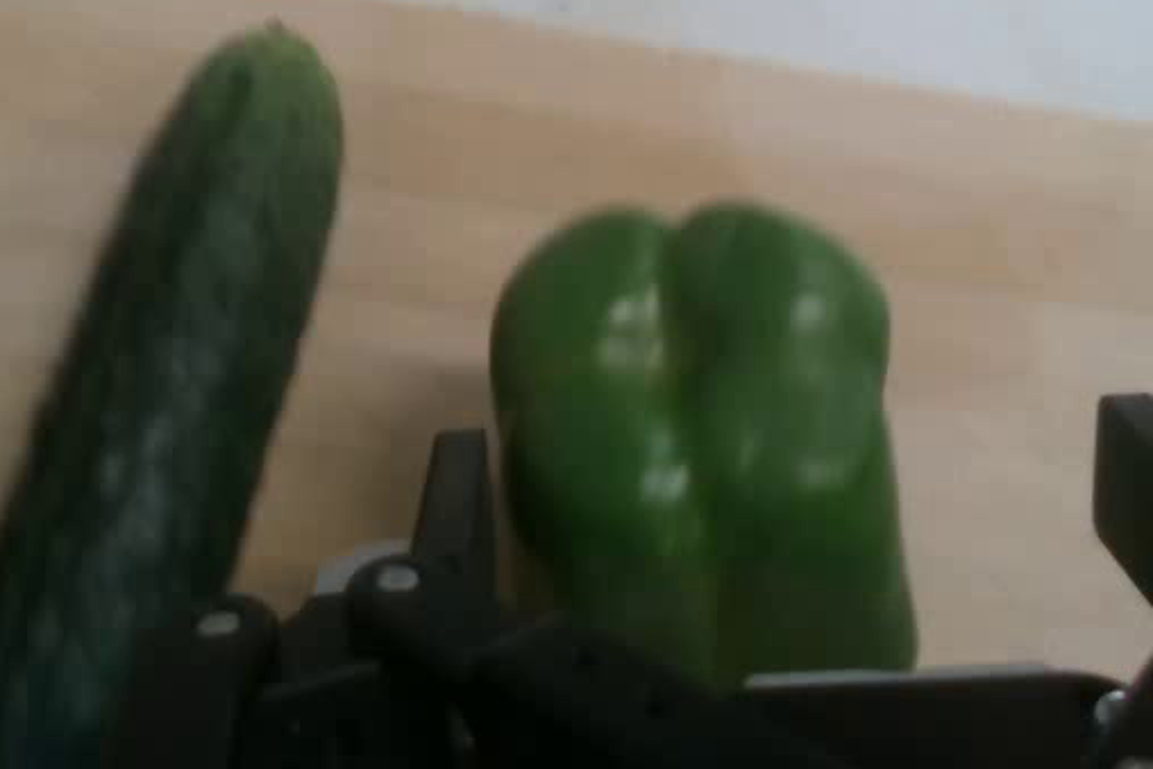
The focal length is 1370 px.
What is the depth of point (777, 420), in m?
0.184
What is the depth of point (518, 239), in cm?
27.8
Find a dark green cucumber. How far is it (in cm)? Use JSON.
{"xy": [162, 411], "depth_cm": 18.5}
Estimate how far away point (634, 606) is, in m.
0.180
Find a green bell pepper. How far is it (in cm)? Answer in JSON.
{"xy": [707, 411], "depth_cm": 18.7}
